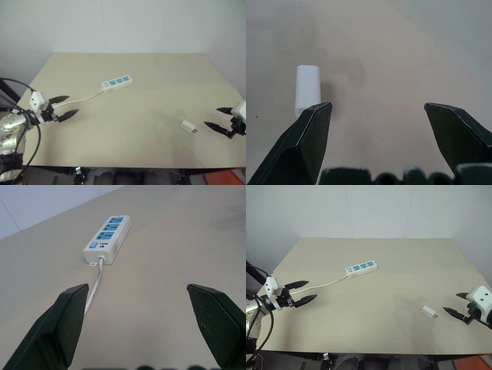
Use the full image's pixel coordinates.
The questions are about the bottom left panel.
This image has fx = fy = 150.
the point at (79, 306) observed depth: 0.084 metres
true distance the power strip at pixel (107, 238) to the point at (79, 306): 0.238 metres
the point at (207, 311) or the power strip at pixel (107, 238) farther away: the power strip at pixel (107, 238)
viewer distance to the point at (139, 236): 0.347 metres
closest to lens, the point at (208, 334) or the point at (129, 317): the point at (208, 334)
